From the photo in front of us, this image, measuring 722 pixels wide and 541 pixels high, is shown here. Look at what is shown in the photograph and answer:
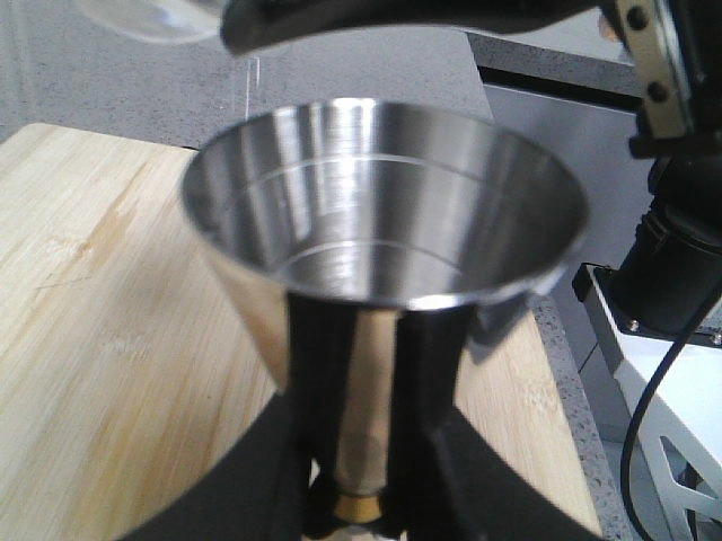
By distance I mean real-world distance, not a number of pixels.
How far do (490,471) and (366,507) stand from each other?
2.8 cm

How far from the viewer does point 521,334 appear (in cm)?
25.3

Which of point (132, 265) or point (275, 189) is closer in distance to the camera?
point (275, 189)

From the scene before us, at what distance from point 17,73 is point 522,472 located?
0.42 meters

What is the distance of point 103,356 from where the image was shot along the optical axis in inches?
7.95

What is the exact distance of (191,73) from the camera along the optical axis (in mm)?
461

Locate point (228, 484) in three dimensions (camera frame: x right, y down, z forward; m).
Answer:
(-0.016, 0.029, 0.068)

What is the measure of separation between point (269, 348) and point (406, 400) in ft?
0.06

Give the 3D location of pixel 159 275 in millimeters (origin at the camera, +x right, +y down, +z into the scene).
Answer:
(-87, 12, 240)

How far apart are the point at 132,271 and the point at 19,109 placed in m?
0.20

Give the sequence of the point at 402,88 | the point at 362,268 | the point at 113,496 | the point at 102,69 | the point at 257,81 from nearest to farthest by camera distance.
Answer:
1. the point at 362,268
2. the point at 113,496
3. the point at 102,69
4. the point at 257,81
5. the point at 402,88

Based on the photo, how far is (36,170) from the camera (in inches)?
11.12

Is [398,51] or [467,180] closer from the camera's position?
[467,180]

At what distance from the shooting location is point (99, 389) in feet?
0.63

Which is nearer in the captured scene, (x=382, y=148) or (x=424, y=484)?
(x=424, y=484)

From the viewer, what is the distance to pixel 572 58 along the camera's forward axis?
755 millimetres

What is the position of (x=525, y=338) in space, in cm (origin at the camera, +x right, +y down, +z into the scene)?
(7.3, 4.1, 25.0)

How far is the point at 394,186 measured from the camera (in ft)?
0.40

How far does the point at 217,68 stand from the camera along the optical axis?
48.1 centimetres

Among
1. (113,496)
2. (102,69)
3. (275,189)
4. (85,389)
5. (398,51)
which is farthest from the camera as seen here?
(398,51)

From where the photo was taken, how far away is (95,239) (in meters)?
0.25

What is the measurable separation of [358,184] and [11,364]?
0.490 ft

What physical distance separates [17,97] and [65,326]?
0.24m
